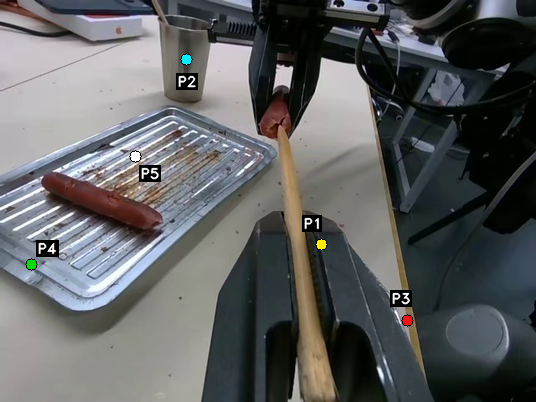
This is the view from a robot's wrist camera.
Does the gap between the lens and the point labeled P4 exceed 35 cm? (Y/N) N
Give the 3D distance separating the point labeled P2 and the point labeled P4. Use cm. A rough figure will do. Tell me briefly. Roughly 29 cm.
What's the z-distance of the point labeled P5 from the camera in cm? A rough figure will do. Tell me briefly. About 30 cm.
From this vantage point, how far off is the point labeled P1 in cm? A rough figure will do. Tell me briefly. Looks like 7 cm.
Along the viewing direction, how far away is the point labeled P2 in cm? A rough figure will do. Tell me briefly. Close to 38 cm.
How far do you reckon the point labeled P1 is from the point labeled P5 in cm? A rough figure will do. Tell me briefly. Straight line: 26 cm.
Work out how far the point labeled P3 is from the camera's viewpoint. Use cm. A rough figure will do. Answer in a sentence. It's about 21 cm away.
